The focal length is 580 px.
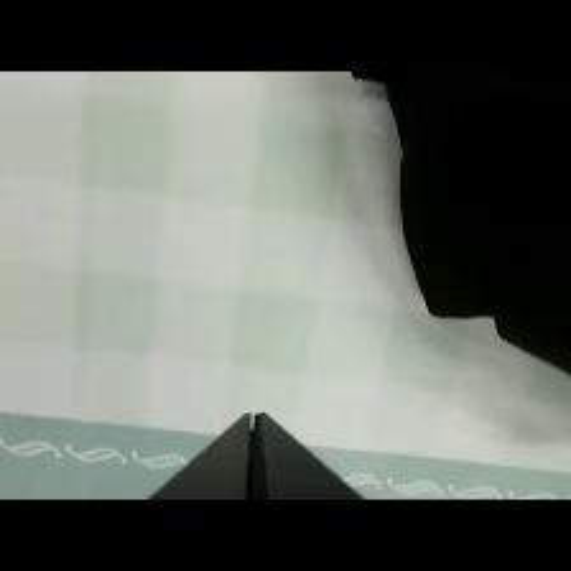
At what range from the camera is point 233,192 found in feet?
0.940

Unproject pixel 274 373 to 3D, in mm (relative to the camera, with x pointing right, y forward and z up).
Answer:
(14, 317, -31)

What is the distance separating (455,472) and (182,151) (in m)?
0.235

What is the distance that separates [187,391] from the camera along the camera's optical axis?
0.318 metres

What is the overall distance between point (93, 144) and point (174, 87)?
4.7cm

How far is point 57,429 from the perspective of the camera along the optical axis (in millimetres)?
322

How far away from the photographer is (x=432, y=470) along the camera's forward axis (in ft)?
1.112

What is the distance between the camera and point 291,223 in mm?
292

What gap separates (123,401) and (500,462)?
8.59 inches

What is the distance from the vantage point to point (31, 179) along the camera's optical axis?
28.0 cm

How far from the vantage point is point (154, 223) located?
28.9 centimetres

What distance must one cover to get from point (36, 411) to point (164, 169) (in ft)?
0.486

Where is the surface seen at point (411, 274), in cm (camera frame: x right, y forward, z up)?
(8.5, 30.3, 2.2)

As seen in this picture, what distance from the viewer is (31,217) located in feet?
0.937

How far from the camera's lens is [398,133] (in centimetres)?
28.1

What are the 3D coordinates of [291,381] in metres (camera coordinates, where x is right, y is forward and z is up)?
(0.024, 0.318, -0.035)

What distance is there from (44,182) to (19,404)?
12.0 cm

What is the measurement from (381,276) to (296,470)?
177 mm
